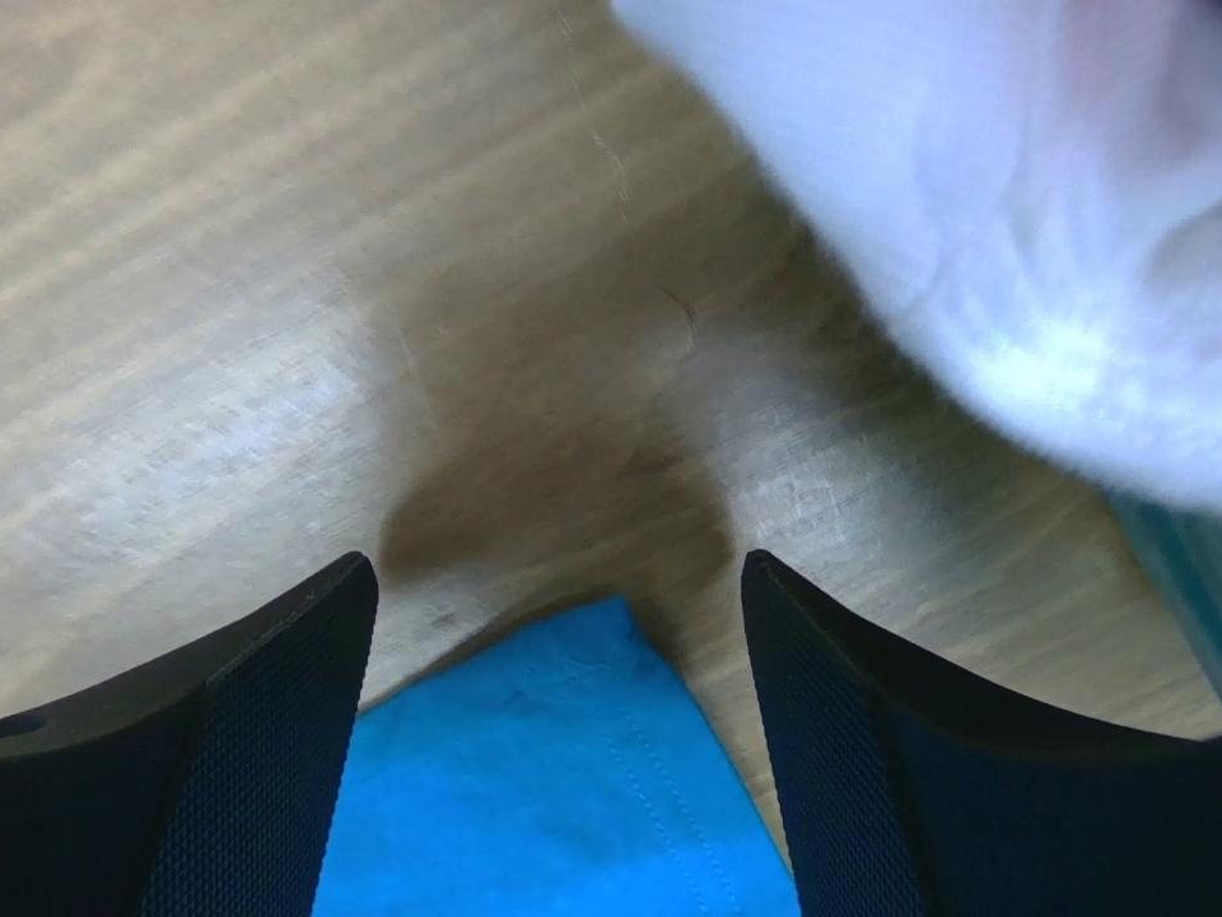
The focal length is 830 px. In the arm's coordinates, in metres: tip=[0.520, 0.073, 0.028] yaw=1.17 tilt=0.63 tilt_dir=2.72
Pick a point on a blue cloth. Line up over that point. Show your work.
Blue cloth: at (546, 800)
Spot straight below the gripper: (558, 554)
Gap right in the image ≈ -0.003 m
Gap up in the image ≈ -0.054 m
Image right, in the arm's axes = (cos(yaw), sin(yaw)) = (cos(1.17), sin(1.17)) = (0.390, 0.921)
Image up, in the arm's axes = (-sin(yaw), cos(yaw)) = (-0.921, 0.390)
Move = gap right × image right + gap up × image up = -0.003 × (0.390, 0.921) + (-0.054) × (-0.921, 0.390) = (0.049, -0.024) m
Target = tip + move = (0.520, 0.073) + (0.049, -0.024) = (0.569, 0.049) m
Length of the move = √(0.049² + (-0.024)²) = 0.055 m
Lined up before the move (within 0.02 m)? 0.055 ≥ 0.02, so no
